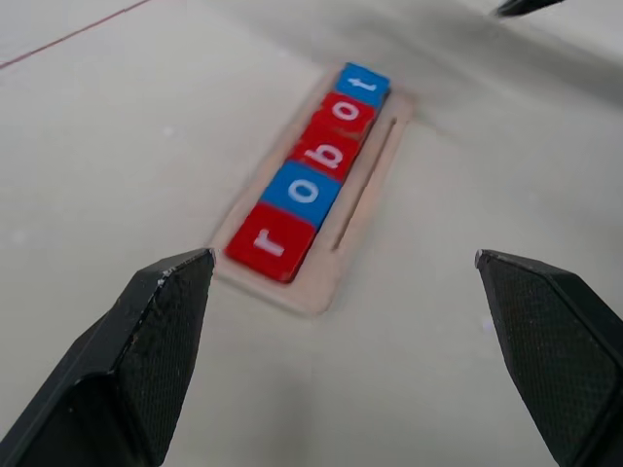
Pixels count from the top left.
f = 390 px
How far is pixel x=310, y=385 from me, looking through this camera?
0.138 metres
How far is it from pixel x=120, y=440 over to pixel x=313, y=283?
0.106 metres
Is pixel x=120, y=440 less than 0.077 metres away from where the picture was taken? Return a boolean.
True
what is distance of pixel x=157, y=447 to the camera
0.067 metres
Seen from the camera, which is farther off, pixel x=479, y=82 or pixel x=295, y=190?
Pixel x=479, y=82
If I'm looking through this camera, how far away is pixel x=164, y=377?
0.070 metres
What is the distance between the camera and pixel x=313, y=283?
0.160 metres
